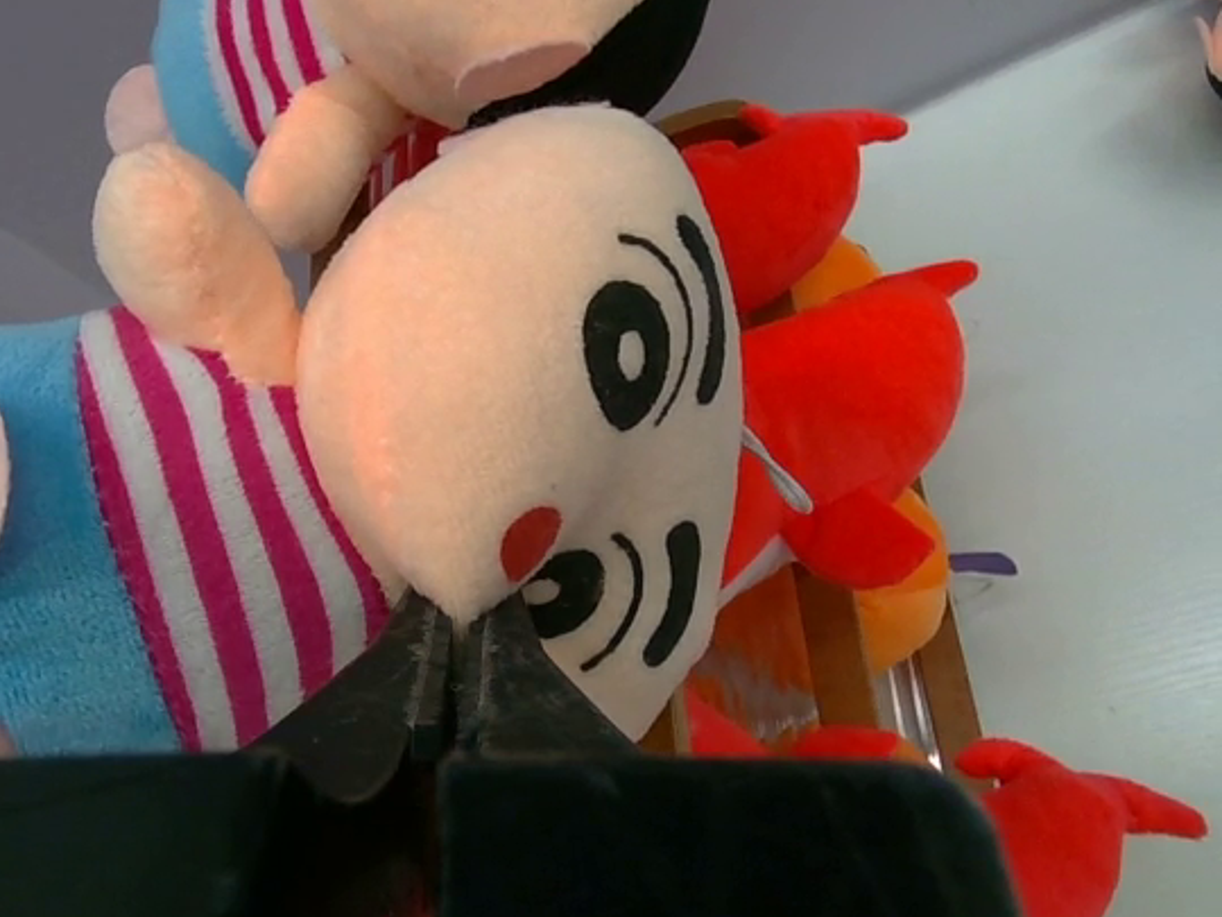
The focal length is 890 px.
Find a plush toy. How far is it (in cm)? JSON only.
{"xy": [304, 48], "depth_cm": 22.3}
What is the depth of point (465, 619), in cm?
11.9
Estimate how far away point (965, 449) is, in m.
0.469
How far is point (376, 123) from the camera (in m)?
0.230
